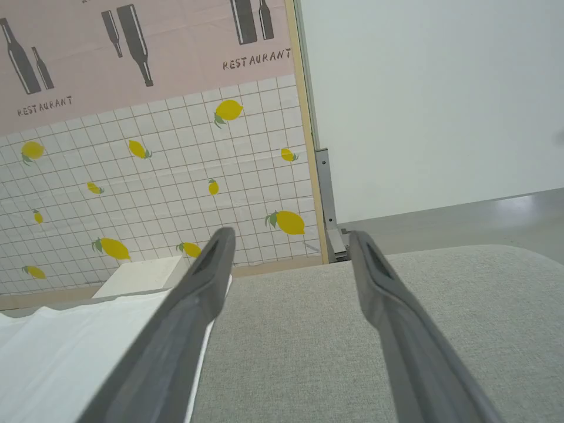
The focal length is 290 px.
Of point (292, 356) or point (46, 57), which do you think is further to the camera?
point (46, 57)

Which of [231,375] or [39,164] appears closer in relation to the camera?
[231,375]

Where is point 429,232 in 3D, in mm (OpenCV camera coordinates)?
(551, 81, 1078)

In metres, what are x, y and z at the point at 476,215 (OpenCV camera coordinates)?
(0.757, 0.018, 1.115)

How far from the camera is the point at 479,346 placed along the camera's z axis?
0.821ft

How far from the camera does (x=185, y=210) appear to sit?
2.951 feet

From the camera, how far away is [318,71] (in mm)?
894

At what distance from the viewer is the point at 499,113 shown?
36.64 inches

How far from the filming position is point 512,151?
98.1 cm

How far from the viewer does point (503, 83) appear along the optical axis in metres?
0.892

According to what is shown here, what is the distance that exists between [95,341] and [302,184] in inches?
24.70

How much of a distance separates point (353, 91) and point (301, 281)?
29.30 inches

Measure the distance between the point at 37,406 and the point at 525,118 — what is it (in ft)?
4.374

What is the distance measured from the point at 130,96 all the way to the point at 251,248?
561 mm

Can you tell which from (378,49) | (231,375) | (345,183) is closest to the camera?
(231,375)

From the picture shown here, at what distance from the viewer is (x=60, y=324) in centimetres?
38.3

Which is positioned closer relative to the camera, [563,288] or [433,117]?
[563,288]

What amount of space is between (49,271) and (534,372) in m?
1.315

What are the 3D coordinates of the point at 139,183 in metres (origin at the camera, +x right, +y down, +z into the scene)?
(-0.429, -0.084, 0.867)

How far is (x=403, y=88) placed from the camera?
91.0 cm

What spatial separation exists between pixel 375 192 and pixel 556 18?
74.1 cm

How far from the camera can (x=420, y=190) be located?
105.1cm

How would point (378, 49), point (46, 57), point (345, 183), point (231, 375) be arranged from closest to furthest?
point (231, 375) → point (46, 57) → point (378, 49) → point (345, 183)
